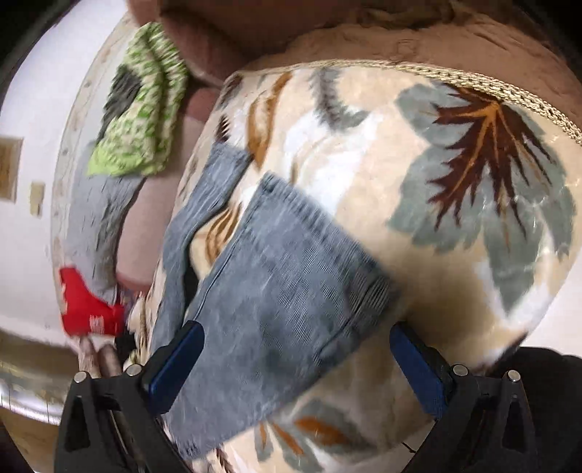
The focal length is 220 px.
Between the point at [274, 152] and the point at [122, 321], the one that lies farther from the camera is the point at [122, 321].
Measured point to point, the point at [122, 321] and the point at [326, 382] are 103.5 cm apart.
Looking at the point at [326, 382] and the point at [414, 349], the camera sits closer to the point at [414, 349].
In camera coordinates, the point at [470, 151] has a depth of 9.4 cm.
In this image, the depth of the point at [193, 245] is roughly 29.1 cm.
